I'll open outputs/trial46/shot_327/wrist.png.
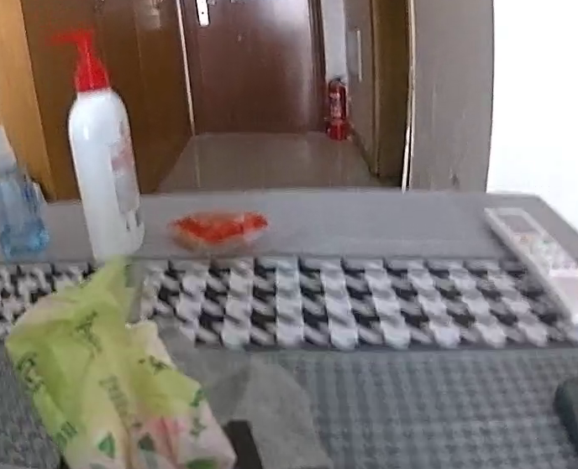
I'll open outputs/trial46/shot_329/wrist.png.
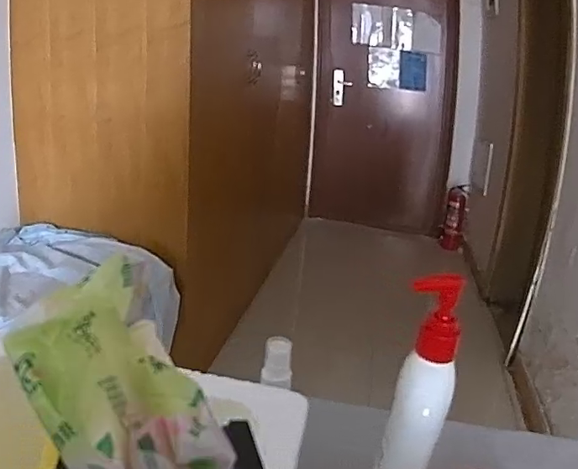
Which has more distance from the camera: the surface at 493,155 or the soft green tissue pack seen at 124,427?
The surface at 493,155
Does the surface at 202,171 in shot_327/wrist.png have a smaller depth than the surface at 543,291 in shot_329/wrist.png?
No
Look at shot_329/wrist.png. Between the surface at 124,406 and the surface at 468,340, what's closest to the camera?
The surface at 124,406
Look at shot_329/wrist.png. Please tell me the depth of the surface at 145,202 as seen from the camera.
~141.9 cm
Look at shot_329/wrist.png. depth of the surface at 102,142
~138.7 cm
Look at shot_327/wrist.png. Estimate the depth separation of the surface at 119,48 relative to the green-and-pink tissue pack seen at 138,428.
~205.9 cm
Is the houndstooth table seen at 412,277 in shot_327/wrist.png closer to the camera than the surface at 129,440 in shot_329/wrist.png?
No
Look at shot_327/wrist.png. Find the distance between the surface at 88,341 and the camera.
~10.4 cm
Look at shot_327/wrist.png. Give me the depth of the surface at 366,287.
~38.9 cm
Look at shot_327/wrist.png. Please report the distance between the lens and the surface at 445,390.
~28.4 cm
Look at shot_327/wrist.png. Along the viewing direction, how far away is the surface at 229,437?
~10.8 cm
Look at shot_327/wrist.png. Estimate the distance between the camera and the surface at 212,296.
~37.7 cm
